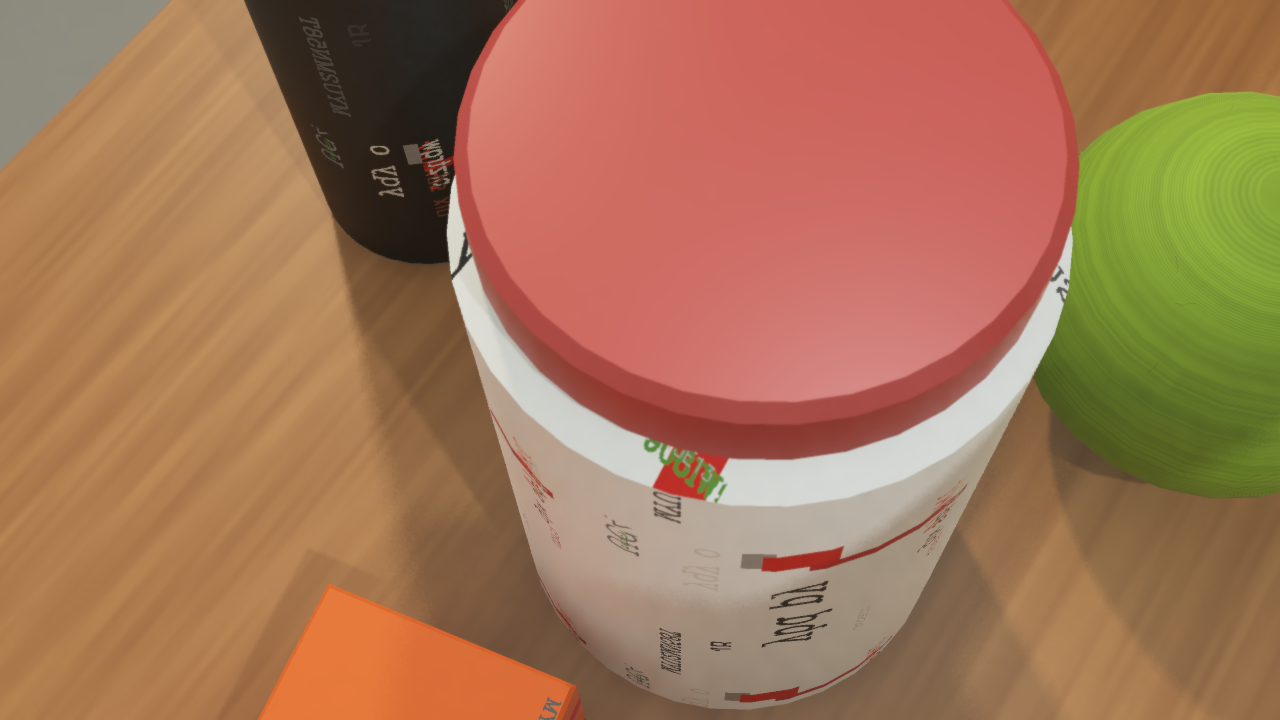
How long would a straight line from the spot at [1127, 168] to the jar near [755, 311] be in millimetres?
129 mm.

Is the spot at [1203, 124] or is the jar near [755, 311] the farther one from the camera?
The spot at [1203, 124].

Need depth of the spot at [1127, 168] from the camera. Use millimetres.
272 mm.

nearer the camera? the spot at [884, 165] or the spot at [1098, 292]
The spot at [884, 165].

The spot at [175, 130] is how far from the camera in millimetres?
360 mm.

